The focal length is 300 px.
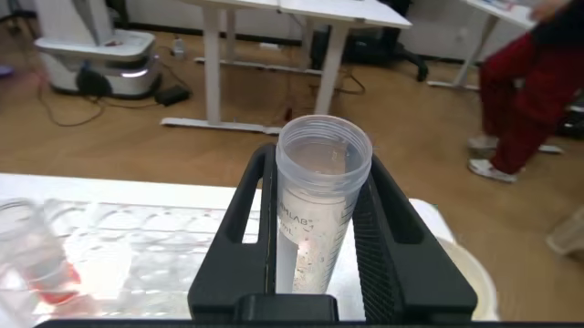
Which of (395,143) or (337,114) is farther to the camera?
(337,114)

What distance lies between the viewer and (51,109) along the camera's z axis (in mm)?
1655

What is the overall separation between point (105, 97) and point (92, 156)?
23.08 inches

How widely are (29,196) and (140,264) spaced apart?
0.574 feet

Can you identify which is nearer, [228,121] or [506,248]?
[506,248]

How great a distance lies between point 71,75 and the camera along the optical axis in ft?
5.689

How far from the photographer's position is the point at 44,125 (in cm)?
154.9

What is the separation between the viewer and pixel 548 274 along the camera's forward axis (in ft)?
4.059

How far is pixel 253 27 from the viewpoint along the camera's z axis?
9.766 ft

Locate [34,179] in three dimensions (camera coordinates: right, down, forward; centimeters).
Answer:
(-31.6, 1.6, 36.3)

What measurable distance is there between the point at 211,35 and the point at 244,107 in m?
0.618

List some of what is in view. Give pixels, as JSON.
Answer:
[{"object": "tube", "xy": [319, 210]}]

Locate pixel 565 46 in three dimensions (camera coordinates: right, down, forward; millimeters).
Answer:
(1144, -500, 1219)

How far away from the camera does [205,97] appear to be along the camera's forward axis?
6.551ft

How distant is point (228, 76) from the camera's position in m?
2.293

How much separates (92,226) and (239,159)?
122.0 centimetres

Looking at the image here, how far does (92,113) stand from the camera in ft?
5.518

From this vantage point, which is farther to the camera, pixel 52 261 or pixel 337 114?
pixel 337 114
